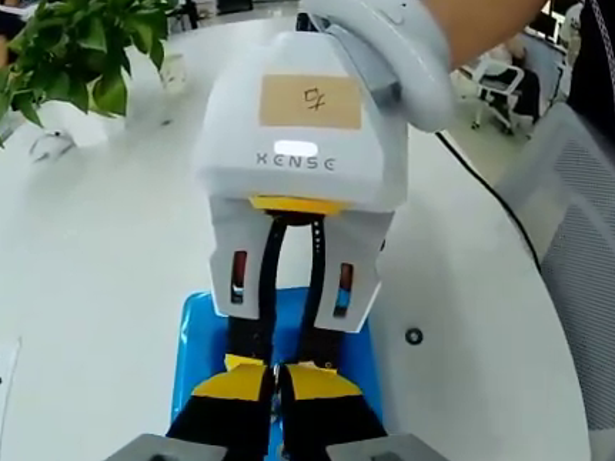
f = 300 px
How far are the container at pixel column 194, row 341 and the spot at pixel column 390, row 110 from each other?
A: 177 mm B: 419 mm C: 272 mm
A
How far are the spot at pixel column 40, row 100 and the spot at pixel column 96, row 216 from each other?
A: 261 mm B: 509 mm
A
How far are the spot at pixel column 404, row 360 and the spot at pixel column 156, row 153 from each other?
A: 1214 mm B: 858 mm C: 428 mm D: 606 mm
C
